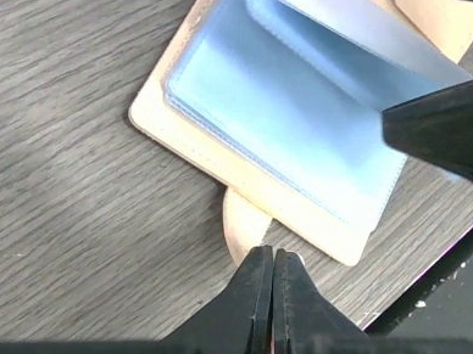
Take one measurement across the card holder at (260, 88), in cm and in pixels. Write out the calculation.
True span ≈ 6.5 cm
Edges: (259, 165), (369, 0)
Span in the image = √((369 − 259)² + (165 − 0)²) = 198 px
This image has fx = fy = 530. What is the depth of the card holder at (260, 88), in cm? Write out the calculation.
Depth = focal length × true span ÷ span in the image = 530 × 6.5 ÷ 198 = 17.4 cm
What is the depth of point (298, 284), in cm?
11.5
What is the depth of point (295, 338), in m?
0.084
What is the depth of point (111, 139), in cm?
16.6
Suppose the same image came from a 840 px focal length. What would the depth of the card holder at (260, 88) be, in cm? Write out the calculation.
Depth = focal length × true span ÷ span in the image = 840 × 6.5 ÷ 198 = 27.6 cm
